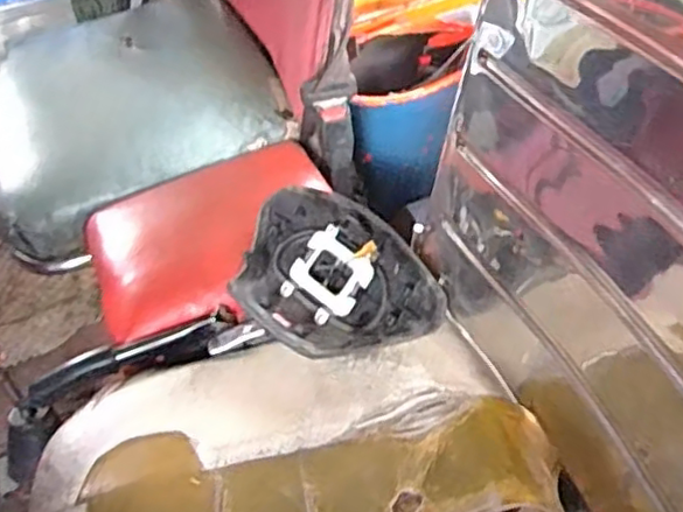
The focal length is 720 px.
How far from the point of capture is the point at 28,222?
99.7cm

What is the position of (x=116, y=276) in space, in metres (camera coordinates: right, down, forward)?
(-0.249, 0.018, 0.857)

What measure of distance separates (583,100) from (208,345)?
19.28 inches

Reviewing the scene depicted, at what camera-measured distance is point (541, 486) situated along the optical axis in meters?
0.662

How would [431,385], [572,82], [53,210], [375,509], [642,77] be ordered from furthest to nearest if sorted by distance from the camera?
[53,210], [431,385], [375,509], [572,82], [642,77]

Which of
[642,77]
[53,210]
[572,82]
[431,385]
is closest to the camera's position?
[642,77]

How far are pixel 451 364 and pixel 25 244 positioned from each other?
60.4cm

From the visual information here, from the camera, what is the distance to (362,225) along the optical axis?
31.78 inches

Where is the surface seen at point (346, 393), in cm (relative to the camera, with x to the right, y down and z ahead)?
(0.8, 13.0, 73.3)

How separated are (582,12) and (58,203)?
0.752 m

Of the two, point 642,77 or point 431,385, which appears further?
point 431,385

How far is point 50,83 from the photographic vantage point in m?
1.155

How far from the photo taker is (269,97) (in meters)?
1.090

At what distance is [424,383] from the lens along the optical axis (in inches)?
28.70

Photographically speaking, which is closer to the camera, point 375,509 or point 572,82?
point 572,82

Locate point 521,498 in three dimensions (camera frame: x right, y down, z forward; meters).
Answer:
(0.157, 0.204, 0.637)

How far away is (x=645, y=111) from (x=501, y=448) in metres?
0.345

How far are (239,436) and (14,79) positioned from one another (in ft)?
2.603

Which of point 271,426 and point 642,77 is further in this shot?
point 271,426

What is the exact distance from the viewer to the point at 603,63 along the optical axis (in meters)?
0.485

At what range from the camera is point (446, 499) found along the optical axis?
652 mm

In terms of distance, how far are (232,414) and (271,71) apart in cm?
61.6

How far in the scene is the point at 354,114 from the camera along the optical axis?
103.0 cm
